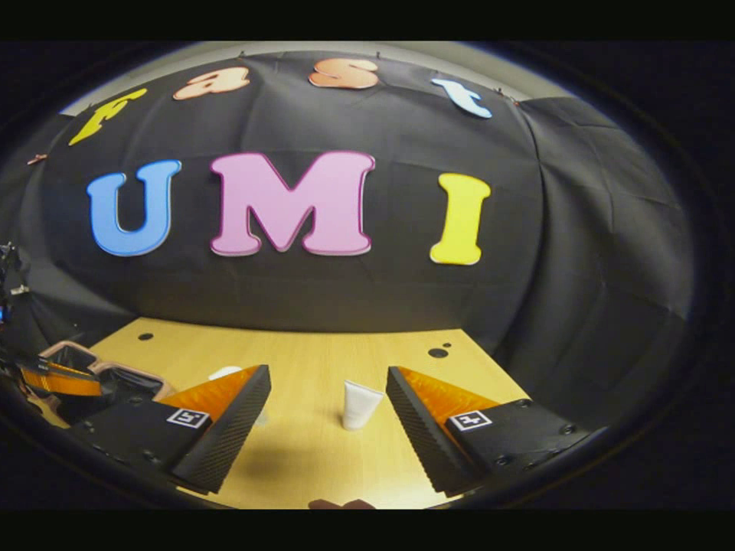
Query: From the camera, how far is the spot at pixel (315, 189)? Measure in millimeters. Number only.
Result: 468
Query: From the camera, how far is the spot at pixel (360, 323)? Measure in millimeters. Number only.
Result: 632
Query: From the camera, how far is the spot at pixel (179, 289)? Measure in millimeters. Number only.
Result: 478
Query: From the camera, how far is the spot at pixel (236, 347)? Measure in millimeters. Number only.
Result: 517
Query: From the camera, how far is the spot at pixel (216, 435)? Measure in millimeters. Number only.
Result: 49
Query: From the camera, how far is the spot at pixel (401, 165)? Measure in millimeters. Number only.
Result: 485
